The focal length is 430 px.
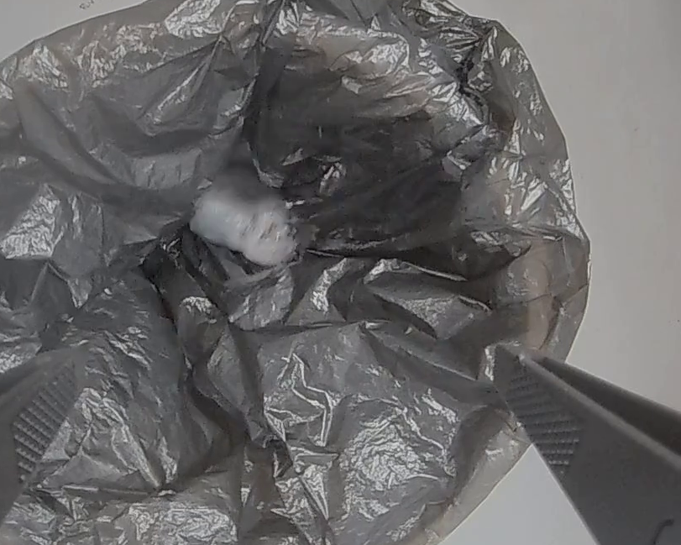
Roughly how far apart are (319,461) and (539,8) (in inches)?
17.42

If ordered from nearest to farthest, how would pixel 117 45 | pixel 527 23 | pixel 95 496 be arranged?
pixel 117 45, pixel 95 496, pixel 527 23

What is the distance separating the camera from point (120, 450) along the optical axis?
141mm

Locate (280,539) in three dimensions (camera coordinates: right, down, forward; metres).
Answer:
(-0.019, 0.098, 0.154)

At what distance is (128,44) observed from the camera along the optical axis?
92mm

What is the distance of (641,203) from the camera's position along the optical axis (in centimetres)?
46.9

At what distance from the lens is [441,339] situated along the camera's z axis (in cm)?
16.6

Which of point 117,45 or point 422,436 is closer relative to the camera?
point 117,45

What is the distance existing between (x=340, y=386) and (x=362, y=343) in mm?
18

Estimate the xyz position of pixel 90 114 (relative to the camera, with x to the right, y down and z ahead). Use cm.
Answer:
(-6.9, -4.0, 10.1)

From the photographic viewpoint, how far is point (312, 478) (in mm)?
165

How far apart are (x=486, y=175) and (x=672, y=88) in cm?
52.2

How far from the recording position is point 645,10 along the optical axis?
40.9 centimetres

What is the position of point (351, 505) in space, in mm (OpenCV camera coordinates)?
(6, 89, 165)

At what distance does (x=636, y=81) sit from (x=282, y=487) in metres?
0.534

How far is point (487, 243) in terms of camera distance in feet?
0.468

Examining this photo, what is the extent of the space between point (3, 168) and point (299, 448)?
0.138 m

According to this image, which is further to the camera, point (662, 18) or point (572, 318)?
point (662, 18)

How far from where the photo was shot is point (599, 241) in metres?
0.463

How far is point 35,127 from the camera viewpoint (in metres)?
0.096

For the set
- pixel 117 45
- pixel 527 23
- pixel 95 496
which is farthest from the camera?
pixel 527 23

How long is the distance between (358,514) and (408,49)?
16.3 cm

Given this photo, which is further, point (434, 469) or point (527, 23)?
point (527, 23)
